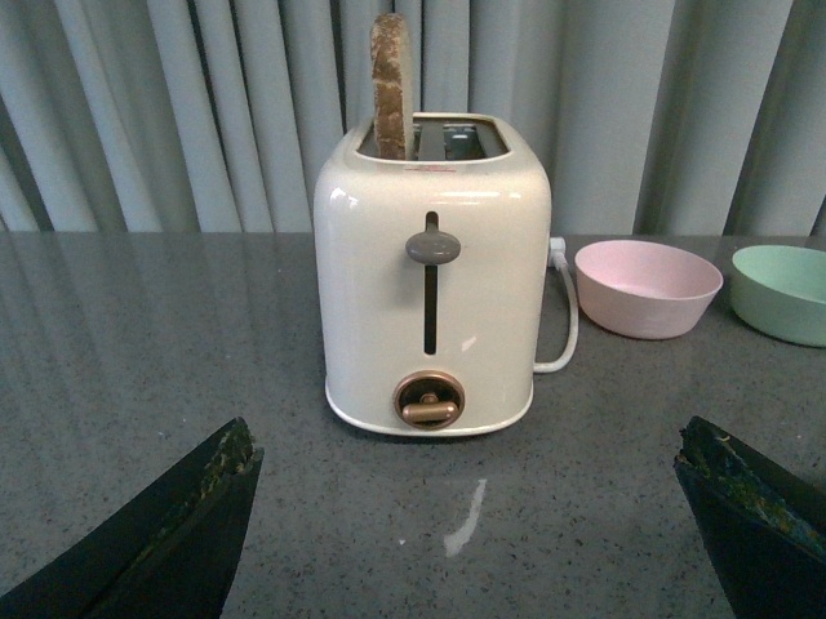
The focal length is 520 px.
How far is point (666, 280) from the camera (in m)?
0.468
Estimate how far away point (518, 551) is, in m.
0.248
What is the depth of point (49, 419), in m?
0.331
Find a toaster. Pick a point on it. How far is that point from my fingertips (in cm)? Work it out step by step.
Where the fingertips would meet: at (457, 425), depth ≈ 10.2 cm
Toaster: at (431, 241), depth ≈ 22.3 cm
Ahead = object depth − fingertip depth = 22.3 − 10.2 = 12.1 cm
Right of the fingertips ≈ -0.1 cm
Down from the fingertips ≈ -5.4 cm
Distance = √(ahead² + right² + down²) = √(12.1² + (-0.1)² + (-5.4)²) = 13.3 cm
